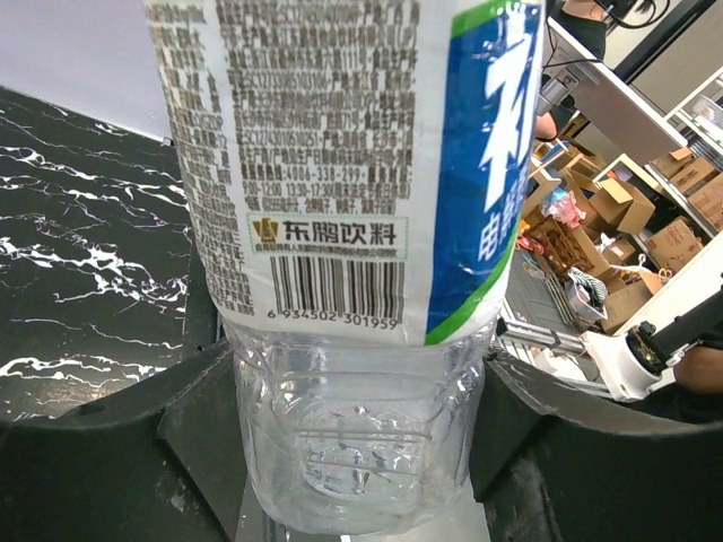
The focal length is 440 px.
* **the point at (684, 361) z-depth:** 0.88 m
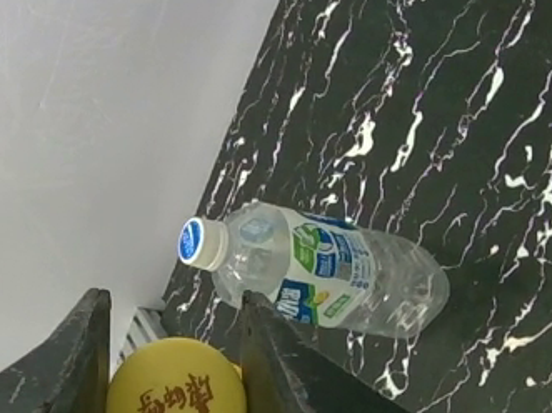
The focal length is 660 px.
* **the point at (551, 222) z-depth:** 0.44 m
